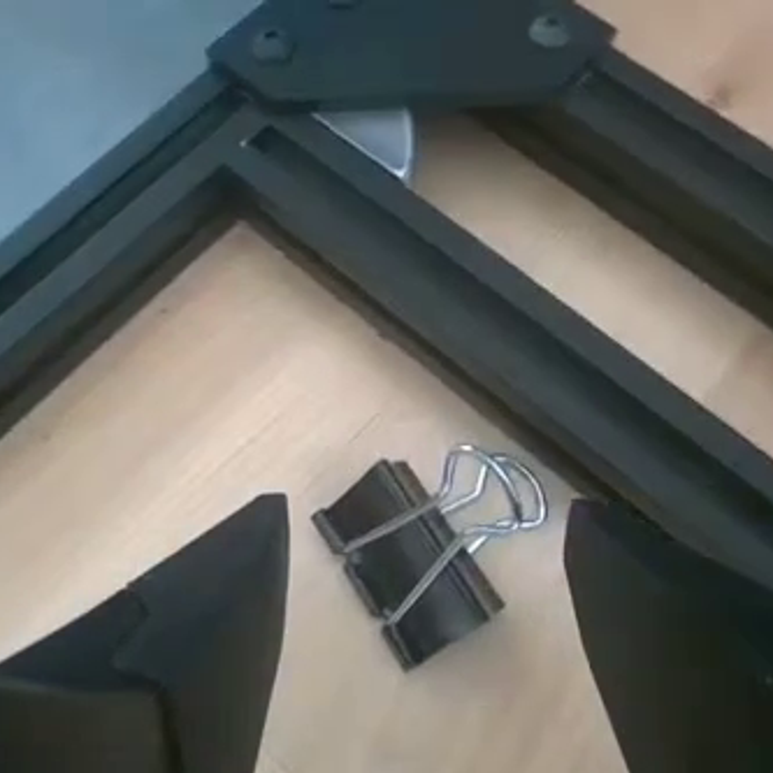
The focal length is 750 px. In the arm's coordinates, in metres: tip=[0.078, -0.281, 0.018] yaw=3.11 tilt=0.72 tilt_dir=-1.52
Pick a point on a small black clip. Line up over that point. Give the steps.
Small black clip: pixel (425, 590)
Going straight down, the gripper lands at: (437, 566)
Gap right in the picture ≈ -0.002 m
Gap up in the picture ≈ -0.004 m
Picture right, in the arm's axes = (cos(yaw), sin(yaw)) = (cos(3.11), sin(3.11)) = (-1.000, 0.032)
Picture up, in the arm's axes = (-sin(yaw), cos(yaw)) = (-0.032, -1.000)
Move = gap right × picture right + gap up × picture up = -0.002 × (-1.000, 0.032) + (-0.004) × (-0.032, -1.000) = (0.002, 0.004) m
Goal = tip + move = (0.078, -0.281) + (0.002, 0.004) = (0.080, -0.277) m
Distance to move = √(0.002² + 0.004²) = 0.004 m
Lined up before moving (within 0.02 m)? 0.004 < 0.02, so yes
